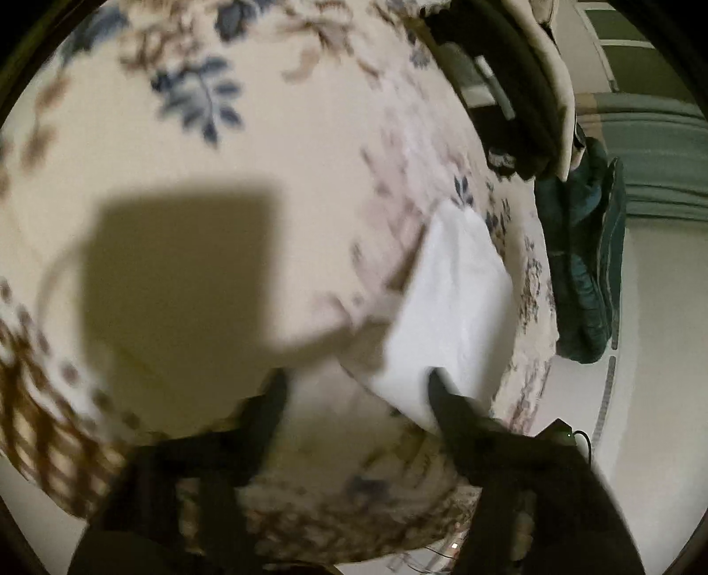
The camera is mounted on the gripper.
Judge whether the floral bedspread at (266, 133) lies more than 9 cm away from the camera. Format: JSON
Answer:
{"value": true}
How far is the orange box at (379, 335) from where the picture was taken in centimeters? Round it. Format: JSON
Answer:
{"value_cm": null}
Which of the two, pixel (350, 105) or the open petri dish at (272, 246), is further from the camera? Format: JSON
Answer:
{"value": null}
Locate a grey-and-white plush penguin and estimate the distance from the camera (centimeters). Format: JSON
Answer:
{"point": null, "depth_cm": null}
